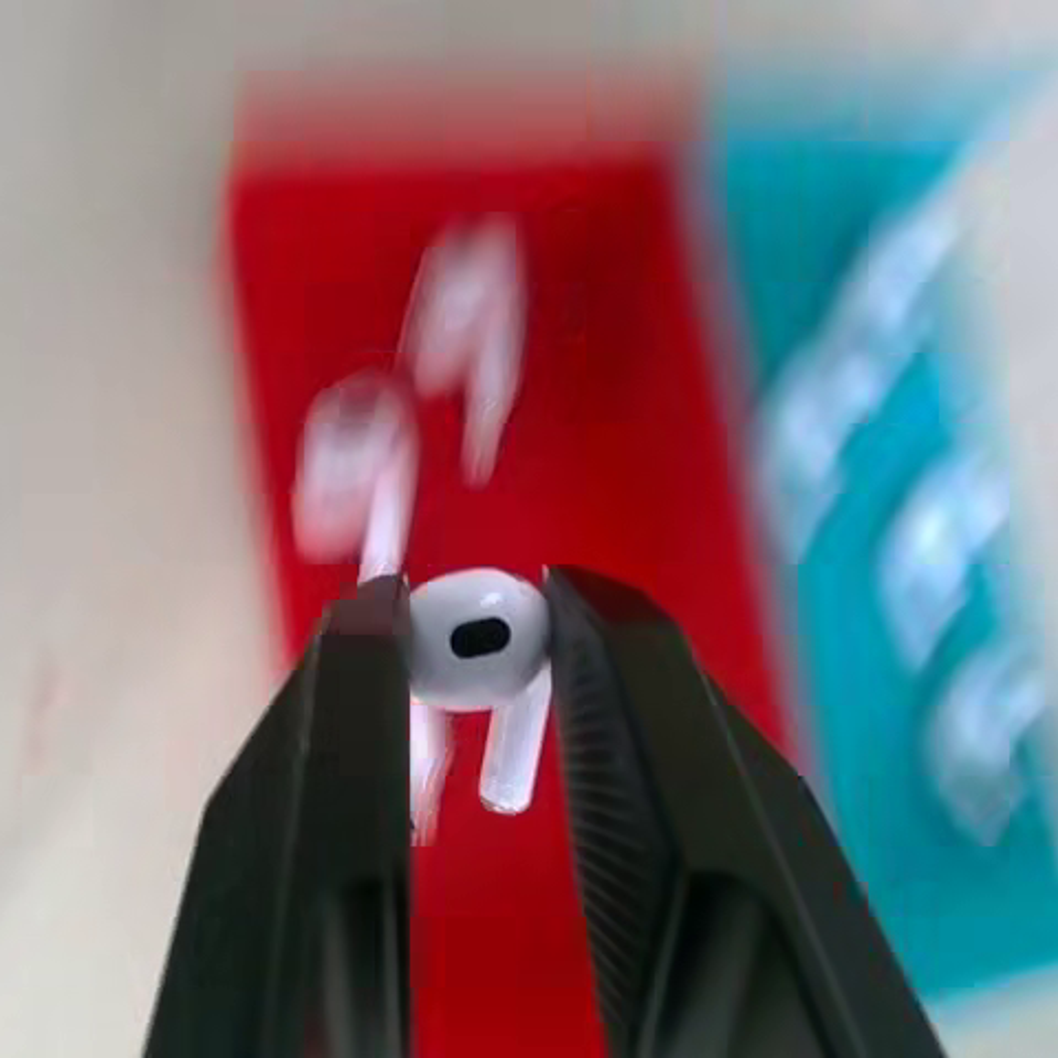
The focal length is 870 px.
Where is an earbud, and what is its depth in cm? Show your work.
Location: (461, 340)
Opposite edges: (401, 344), (520, 354)
Span in the image = sqrt((520 - 401)^2 + (354 - 344)^2) = 119 px
Actual span: about 2.2 cm
Distance from the camera = focal length * actual span / span in the image = 870 * 2.2 / 119 = 16.1 cm
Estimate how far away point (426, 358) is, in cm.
16.5
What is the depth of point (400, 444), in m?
0.163
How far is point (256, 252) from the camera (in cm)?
16.2
